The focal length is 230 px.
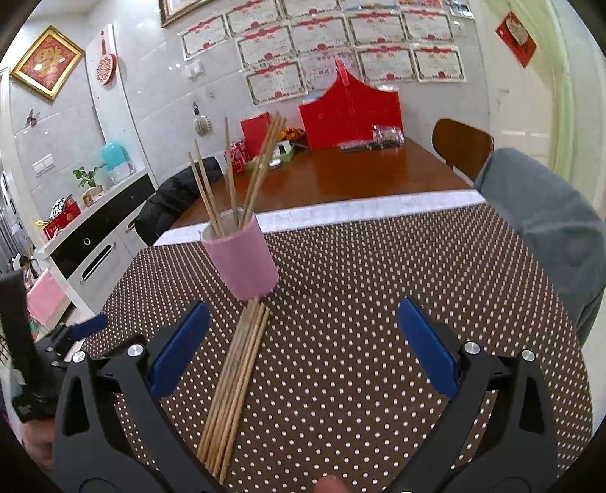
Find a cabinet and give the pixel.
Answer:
(94, 242)

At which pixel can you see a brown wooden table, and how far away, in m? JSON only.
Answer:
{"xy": [340, 170], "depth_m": 0.677}

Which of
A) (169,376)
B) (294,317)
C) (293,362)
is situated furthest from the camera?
(294,317)

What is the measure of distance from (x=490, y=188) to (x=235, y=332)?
64.9cm

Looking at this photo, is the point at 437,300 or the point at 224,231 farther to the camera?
the point at 224,231

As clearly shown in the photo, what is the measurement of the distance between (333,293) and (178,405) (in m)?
0.25

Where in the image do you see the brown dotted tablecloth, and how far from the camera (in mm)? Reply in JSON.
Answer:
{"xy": [360, 295], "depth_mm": 286}

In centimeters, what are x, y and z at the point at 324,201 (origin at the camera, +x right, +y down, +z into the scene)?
(4.6, -7.4, 52.6)

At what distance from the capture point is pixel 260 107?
104.2 centimetres

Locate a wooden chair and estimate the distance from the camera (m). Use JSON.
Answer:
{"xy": [462, 144], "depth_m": 0.687}

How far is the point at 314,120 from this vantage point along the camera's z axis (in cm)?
88.3

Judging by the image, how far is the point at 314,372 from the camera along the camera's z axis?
0.21 m

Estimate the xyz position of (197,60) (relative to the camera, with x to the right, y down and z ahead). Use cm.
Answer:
(-56.6, -91.9, 89.2)

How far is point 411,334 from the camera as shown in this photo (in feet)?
0.30

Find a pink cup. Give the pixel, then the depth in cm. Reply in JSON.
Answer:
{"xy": [242, 261], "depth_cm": 29.0}

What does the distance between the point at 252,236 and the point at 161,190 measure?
709mm

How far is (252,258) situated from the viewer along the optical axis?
0.30 metres

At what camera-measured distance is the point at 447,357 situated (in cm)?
6.2

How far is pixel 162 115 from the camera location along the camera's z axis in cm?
108.1

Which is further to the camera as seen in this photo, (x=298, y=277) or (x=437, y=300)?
(x=298, y=277)

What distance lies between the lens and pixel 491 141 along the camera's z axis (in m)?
0.50
